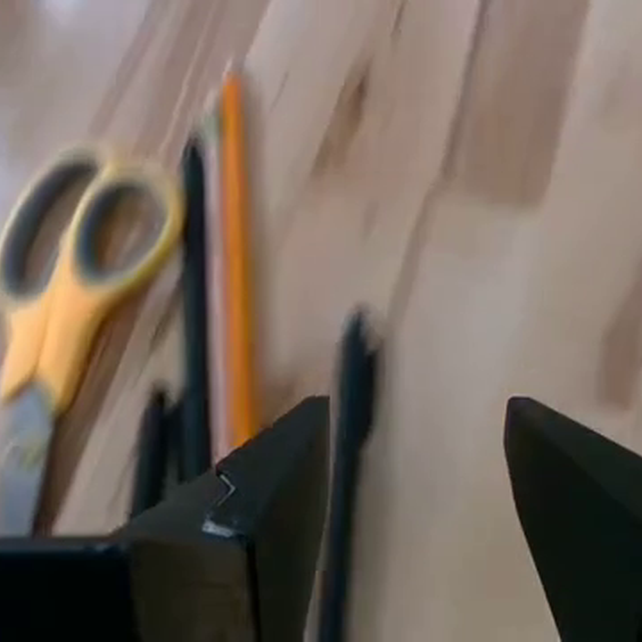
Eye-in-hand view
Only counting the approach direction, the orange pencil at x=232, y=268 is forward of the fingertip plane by 10.9 centimetres.
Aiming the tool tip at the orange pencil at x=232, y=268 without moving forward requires 6.3 centimetres left and 0.3 centimetres up.
